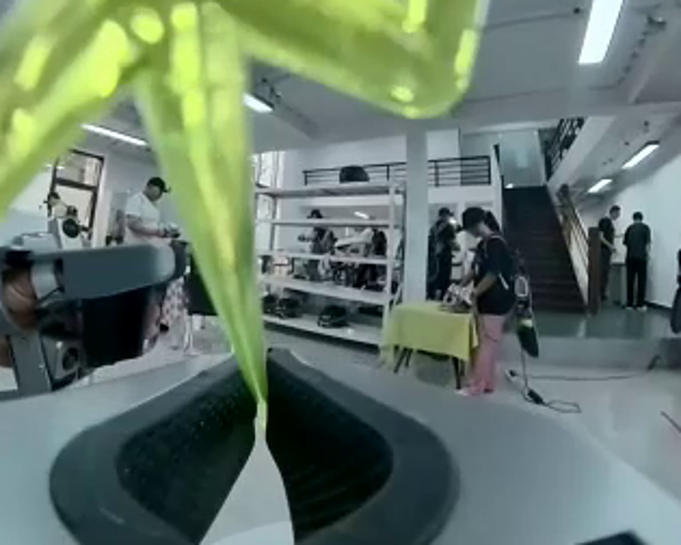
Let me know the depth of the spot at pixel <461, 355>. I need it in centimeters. Approximately 269.3 cm
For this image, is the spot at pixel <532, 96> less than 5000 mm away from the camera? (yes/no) Yes
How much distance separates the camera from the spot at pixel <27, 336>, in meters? Approximately 0.161 m
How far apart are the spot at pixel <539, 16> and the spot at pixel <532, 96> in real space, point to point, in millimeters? Approximately 1441 mm
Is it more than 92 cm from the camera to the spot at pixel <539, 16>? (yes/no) Yes
